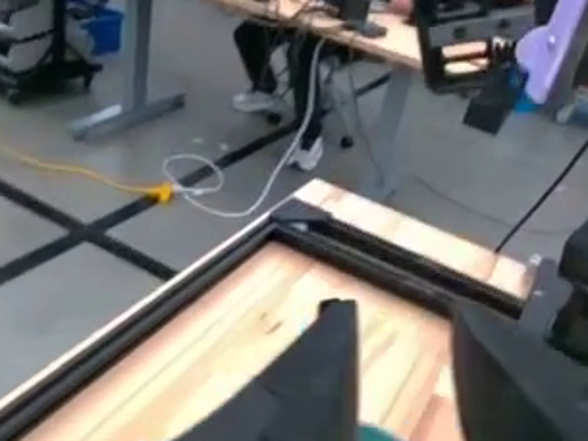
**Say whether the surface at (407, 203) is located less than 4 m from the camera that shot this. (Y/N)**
Y

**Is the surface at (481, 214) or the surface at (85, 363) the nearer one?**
the surface at (85, 363)

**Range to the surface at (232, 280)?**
0.68 m

